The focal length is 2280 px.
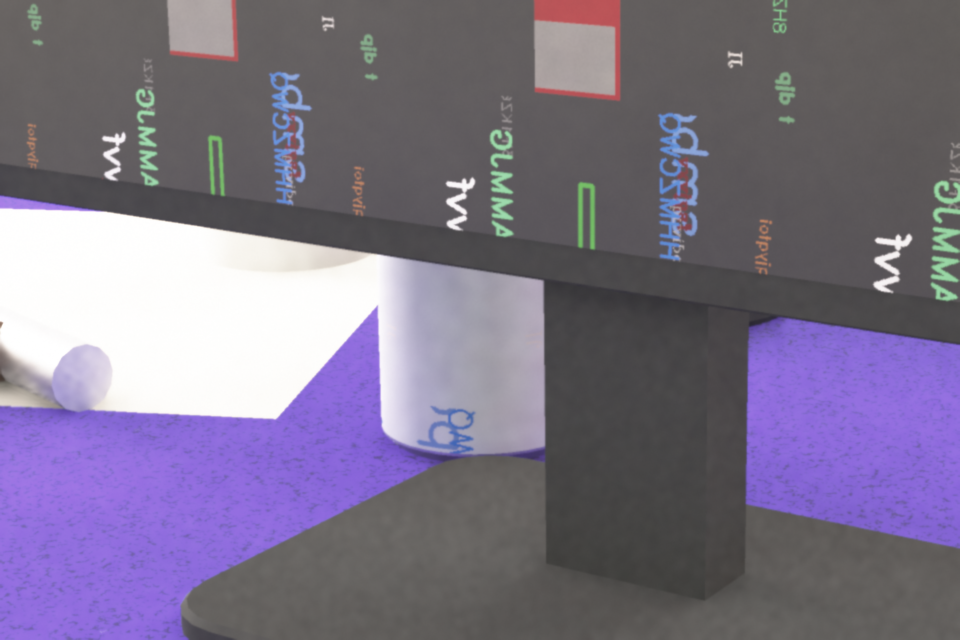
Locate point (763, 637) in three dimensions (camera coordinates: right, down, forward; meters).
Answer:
(0.080, 0.089, 0.641)

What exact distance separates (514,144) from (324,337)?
1.087 ft

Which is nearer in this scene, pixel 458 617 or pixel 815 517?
pixel 458 617

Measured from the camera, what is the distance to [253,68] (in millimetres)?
702

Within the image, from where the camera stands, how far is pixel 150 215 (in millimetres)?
742

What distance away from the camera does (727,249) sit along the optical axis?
0.62 meters

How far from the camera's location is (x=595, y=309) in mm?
664

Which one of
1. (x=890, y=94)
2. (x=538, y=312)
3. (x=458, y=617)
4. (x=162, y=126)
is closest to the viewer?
(x=890, y=94)

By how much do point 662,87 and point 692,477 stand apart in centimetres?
11.6

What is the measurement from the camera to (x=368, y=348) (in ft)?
3.13

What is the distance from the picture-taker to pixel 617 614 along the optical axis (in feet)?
2.16

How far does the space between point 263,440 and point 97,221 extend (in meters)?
0.37

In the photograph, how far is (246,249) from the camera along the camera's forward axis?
3.539 ft

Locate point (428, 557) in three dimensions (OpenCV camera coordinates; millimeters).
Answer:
(-16, 73, 703)

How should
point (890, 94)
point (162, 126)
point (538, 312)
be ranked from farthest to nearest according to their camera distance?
point (538, 312) > point (162, 126) > point (890, 94)

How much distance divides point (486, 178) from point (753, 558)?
0.475ft

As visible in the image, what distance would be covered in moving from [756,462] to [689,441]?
0.16 m

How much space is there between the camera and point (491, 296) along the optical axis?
79.4 cm

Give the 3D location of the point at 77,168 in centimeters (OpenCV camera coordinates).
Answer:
(-13.3, -5.0, 75.5)

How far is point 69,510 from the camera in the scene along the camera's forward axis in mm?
777

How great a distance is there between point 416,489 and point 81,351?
0.586 ft

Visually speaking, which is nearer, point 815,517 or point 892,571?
point 892,571

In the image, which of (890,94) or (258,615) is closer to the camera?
(890,94)
